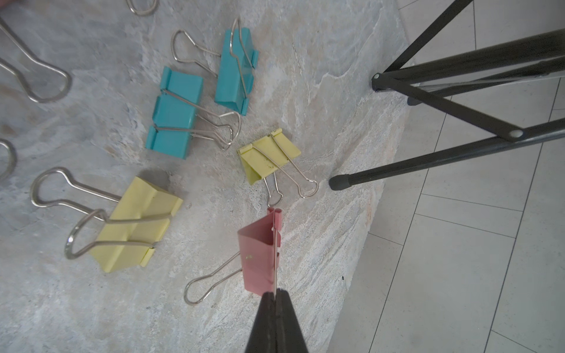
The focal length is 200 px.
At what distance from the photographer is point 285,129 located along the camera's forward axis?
0.206m

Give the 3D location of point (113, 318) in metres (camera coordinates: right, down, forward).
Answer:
(-0.112, 0.086, 0.138)

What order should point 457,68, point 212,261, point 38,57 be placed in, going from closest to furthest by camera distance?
point 38,57, point 212,261, point 457,68

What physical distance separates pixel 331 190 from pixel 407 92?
0.449 feet

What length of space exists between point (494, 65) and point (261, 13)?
8.98 inches

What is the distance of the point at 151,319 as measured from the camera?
0.154 m

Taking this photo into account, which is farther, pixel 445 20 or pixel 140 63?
pixel 445 20

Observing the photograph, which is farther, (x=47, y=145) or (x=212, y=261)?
(x=212, y=261)

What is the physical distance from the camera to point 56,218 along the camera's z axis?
113 millimetres

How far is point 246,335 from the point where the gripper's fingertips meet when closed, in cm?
16.1

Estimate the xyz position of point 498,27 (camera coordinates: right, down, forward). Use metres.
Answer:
(0.342, -0.227, 0.303)

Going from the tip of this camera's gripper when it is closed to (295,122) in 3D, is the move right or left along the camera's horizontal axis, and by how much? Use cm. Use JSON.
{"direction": "right", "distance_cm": 2.2}

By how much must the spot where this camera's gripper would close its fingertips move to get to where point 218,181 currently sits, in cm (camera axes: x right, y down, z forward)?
(-4.8, -5.5, 7.5)

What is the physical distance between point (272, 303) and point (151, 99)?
137 mm

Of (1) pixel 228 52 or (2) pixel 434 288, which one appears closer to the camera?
(1) pixel 228 52

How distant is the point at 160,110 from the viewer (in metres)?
0.130

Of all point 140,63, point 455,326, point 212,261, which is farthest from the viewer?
point 455,326

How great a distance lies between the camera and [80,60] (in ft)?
0.358

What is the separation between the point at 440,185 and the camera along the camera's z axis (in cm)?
36.7

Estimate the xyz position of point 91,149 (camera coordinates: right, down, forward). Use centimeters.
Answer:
(-10.8, -2.1, 11.8)

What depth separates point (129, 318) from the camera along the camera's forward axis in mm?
144

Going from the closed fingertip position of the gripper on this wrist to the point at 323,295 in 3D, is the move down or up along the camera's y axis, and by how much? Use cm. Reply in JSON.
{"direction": "down", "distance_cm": 10.3}

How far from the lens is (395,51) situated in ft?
1.032

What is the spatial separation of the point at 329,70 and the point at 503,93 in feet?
1.176

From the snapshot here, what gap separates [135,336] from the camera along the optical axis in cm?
14.9

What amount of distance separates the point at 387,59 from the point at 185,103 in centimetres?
32.3

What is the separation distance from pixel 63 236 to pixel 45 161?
0.041 meters
